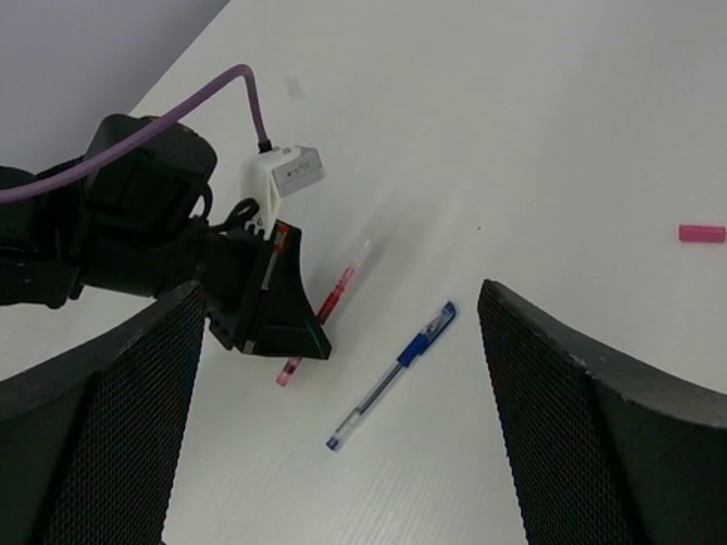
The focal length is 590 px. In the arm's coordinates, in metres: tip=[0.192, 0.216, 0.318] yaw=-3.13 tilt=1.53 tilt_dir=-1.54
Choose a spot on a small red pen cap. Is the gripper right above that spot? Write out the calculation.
Small red pen cap: at (691, 235)
Spot straight below the gripper: (499, 523)
Error right in the picture ~ 0.177 m
Error up in the picture ~ 0.185 m
Picture right, in the arm's axes = (cos(yaw), sin(yaw)) = (cos(-3.13), sin(-3.13)) = (-1.000, -0.012)
Picture up, in the arm's axes = (-sin(yaw), cos(yaw)) = (0.012, -1.000)
Move = error right * picture right + error up * picture up = 0.177 * (-1.000, -0.012) + 0.185 * (0.012, -1.000) = (-0.175, -0.187) m
New position = tip + move = (0.192, 0.216) + (-0.175, -0.187) = (0.017, 0.029) m
Distance to move = sqrt((-0.175)**2 + (-0.187)**2) = 0.256 m
Lined up (within 0.02 m)? 0.256 >= 0.02, so no
